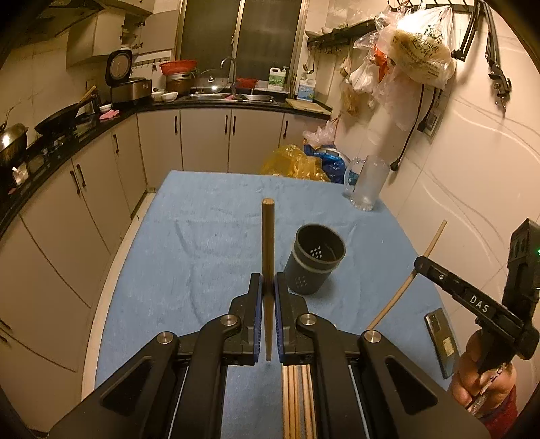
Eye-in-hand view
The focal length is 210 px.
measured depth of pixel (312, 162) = 0.9 m
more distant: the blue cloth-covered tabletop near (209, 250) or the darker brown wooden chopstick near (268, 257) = The blue cloth-covered tabletop
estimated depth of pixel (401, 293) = 0.2 m
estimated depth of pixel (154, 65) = 1.2 m
